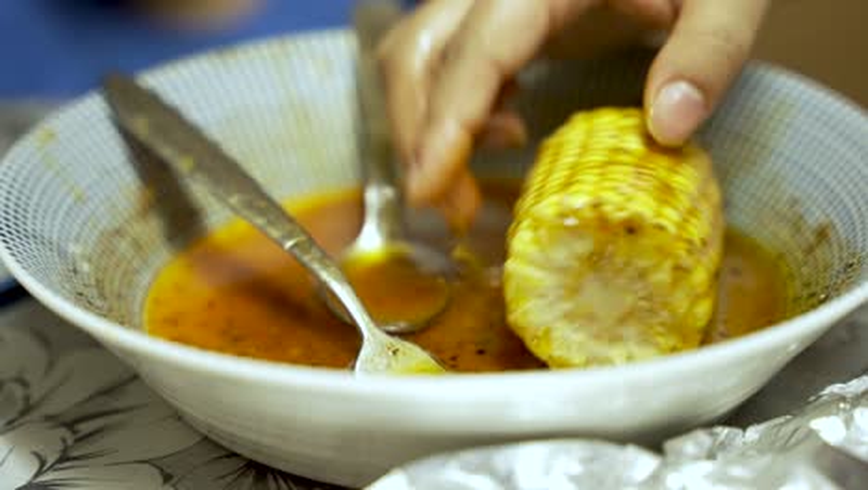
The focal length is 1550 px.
Relative to the metal spoon located at column 256, row 212, how far back does the surface at column 598, row 25 sit?
1: 74.3cm 2: 16.0cm 3: 34.4cm 4: 7.4cm
=> 4
I'm trying to figure out if the surface at column 405, row 394 or the surface at column 529, row 84 is closer to the camera. Which?
1: the surface at column 405, row 394 2: the surface at column 529, row 84
=> 1
How far is the metal spoon located at column 256, row 212 from the surface at column 405, row 394?
1: 7.2cm 2: 12.2cm
=> 2
Could you estimate how far the surface at column 230, row 264 is from the camera?
1: 108.1cm 2: 161.3cm 3: 72.5cm 4: 48.6cm
=> 4
Between the surface at column 230, row 264 and the surface at column 529, row 84, how far is it?
1: 24.6cm 2: 17.3cm 3: 35.0cm 4: 12.2cm
=> 4
